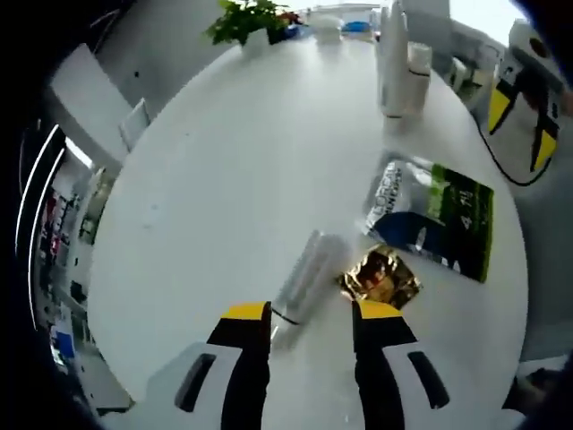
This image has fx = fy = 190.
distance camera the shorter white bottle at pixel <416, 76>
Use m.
approx. 0.153 metres
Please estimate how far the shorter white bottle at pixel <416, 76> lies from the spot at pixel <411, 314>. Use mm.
approx. 268 millimetres
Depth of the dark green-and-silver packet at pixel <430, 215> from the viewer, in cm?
approx. 16.2 centimetres
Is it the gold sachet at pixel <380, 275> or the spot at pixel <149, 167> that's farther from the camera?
the spot at pixel <149, 167>
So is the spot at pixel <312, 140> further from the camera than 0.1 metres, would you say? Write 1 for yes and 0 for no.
1
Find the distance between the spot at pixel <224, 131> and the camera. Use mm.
approx. 317 millimetres
